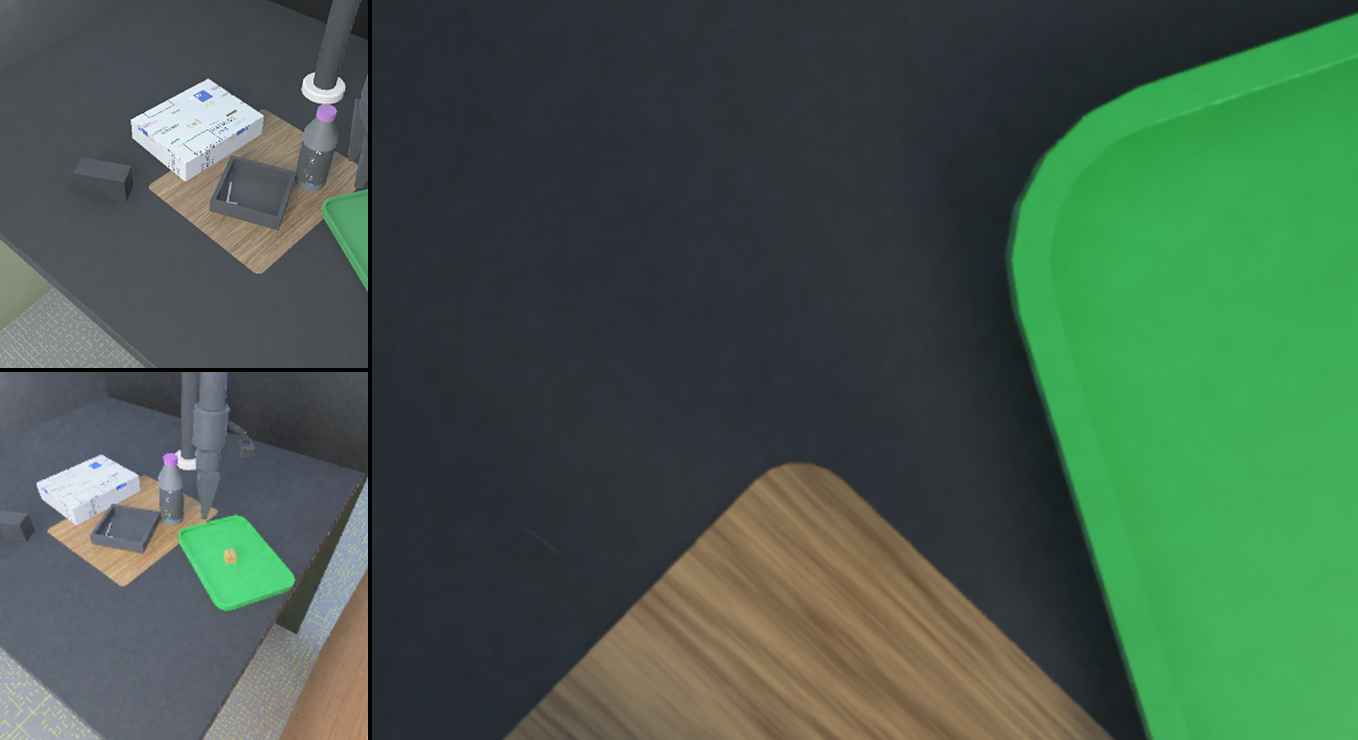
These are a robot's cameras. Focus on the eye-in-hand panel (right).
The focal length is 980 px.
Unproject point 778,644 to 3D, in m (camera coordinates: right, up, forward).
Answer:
(-0.015, -0.048, 0.174)

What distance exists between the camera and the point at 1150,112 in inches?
5.75

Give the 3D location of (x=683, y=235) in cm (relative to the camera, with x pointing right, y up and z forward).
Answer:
(-3.1, 2.3, 16.6)

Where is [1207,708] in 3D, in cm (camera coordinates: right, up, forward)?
(5.8, -5.7, 16.8)

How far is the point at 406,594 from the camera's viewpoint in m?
0.18

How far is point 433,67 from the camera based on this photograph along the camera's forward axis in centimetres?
16.4

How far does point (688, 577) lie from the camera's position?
173 mm

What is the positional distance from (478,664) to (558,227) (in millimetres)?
80

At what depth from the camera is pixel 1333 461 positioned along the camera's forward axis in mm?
161

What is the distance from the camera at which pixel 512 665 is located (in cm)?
17.8

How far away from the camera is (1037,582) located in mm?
170

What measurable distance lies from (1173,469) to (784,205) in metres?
0.08

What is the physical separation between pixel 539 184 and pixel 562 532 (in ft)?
0.20

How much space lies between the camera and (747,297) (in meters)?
0.17

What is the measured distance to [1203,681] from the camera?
0.548 ft
